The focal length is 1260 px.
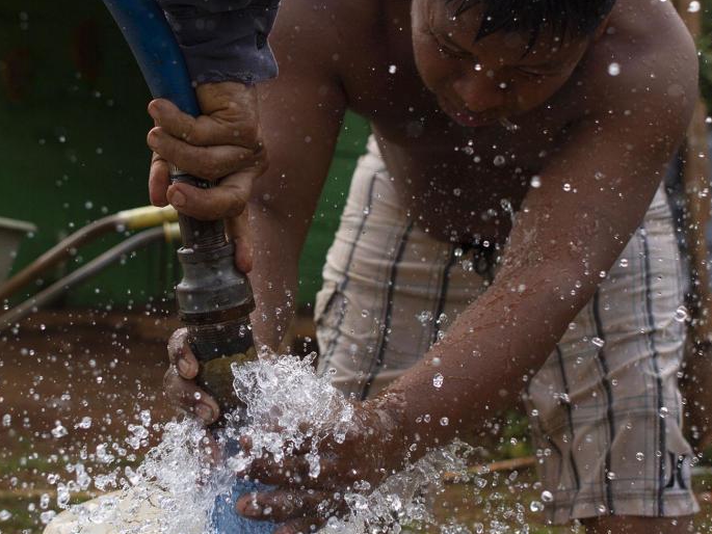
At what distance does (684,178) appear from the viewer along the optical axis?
596 centimetres

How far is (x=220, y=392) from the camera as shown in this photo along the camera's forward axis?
150 centimetres

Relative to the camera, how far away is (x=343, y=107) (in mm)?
2435

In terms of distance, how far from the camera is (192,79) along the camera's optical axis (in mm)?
1393

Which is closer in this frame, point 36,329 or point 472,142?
point 472,142

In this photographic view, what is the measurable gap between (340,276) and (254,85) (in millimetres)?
1648

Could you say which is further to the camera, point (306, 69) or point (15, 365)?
point (15, 365)

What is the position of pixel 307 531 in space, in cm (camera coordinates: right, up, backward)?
(-6, -32, -153)

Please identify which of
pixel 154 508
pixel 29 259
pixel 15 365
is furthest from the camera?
pixel 29 259

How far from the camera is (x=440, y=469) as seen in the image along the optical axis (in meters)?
2.34

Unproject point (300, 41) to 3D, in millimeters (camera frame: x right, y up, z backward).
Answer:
(-101, 413, -2299)

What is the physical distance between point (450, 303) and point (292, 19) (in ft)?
2.88

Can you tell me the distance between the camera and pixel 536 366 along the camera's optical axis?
80.2 inches

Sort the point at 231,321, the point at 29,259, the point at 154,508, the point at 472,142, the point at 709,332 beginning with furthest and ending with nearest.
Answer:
the point at 29,259, the point at 709,332, the point at 472,142, the point at 154,508, the point at 231,321

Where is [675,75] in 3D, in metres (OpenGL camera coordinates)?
(0.57, 0.34, -2.27)

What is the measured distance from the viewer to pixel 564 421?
2747 mm

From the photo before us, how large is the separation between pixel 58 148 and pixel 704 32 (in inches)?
307

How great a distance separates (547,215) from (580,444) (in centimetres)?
74

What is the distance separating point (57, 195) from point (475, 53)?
843cm

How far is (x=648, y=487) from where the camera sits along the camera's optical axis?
2578mm

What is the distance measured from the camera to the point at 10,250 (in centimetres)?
460

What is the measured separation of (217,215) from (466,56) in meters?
0.72

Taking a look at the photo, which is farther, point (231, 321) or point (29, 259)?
point (29, 259)
